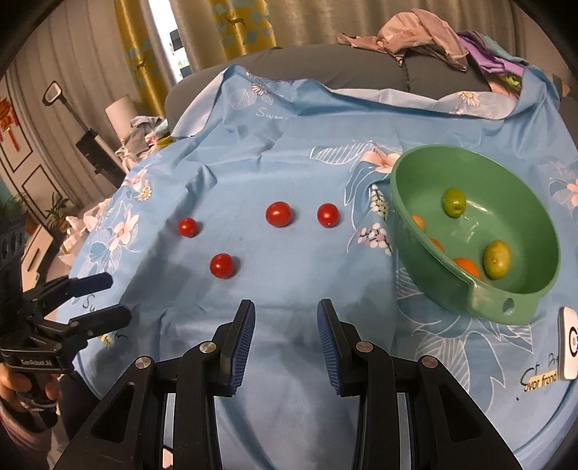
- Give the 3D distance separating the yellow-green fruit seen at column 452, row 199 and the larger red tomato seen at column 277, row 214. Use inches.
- ~8.7 inches.
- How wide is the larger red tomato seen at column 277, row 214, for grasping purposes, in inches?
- ~1.3 inches.
